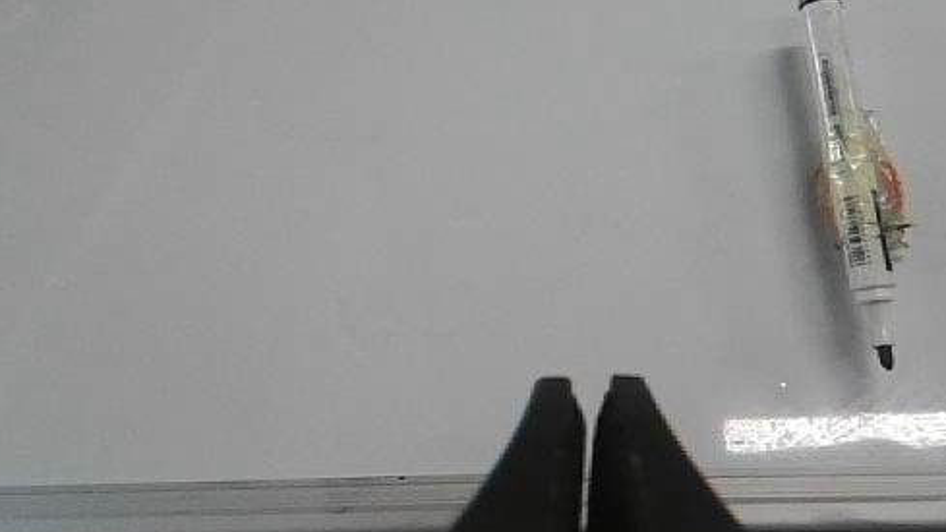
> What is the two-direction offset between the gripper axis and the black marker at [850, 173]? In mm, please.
right 91 and down 41
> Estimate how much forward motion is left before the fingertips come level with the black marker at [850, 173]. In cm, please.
20.3
